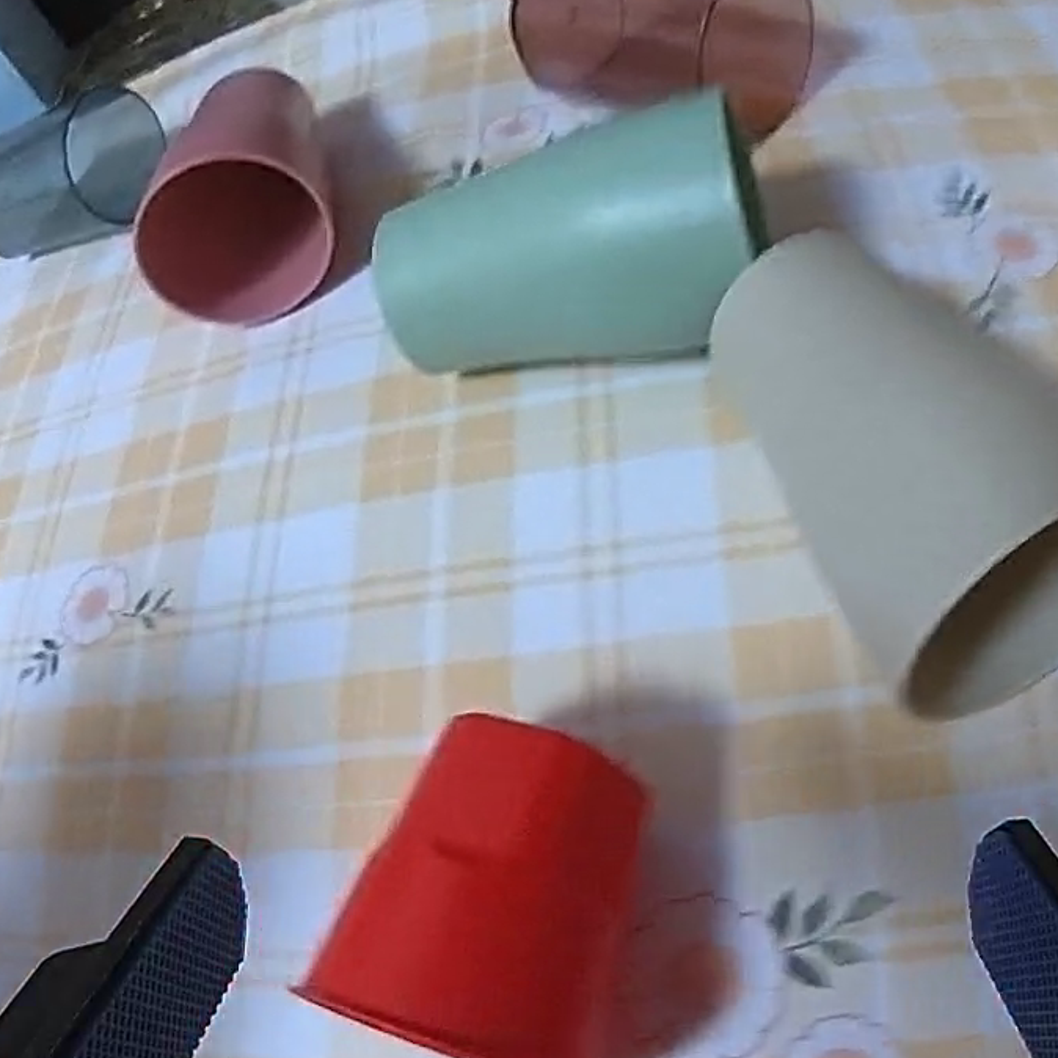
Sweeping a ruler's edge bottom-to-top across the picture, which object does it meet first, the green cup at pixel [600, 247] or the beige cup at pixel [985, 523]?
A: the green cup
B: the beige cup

B

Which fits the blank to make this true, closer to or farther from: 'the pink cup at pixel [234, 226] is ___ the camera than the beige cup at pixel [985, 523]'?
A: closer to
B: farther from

B

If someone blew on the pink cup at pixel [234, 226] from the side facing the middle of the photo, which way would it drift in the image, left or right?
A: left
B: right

A

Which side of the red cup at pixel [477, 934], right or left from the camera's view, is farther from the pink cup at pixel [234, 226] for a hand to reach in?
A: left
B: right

B

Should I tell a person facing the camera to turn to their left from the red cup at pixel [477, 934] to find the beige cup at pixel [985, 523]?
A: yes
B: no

A

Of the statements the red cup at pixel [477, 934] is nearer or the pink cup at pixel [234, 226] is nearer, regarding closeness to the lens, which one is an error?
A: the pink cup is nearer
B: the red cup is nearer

A

